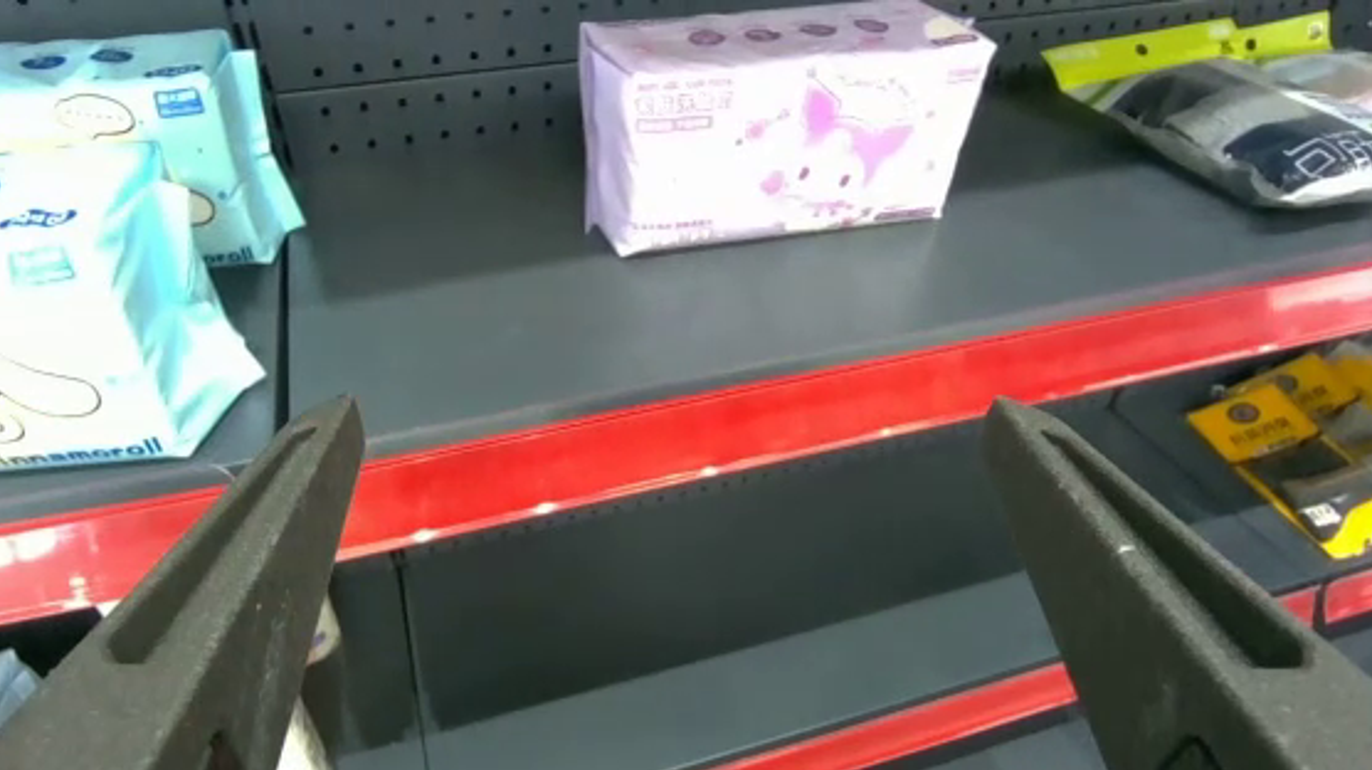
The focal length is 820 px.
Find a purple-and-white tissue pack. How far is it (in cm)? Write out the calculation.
Position in the image: (778, 119)
Endpoints: (587, 141), (970, 110)
Size in pixels = sqrt((970 - 587)^2 + (141 - 110)^2) = 384 px
Real size: about 21.0 cm
Distance = focal length * real size / size in pixels = 820 * 21.0 / 384 = 44.8 cm
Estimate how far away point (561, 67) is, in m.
0.55
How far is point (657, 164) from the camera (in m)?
0.42
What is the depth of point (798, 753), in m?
0.68
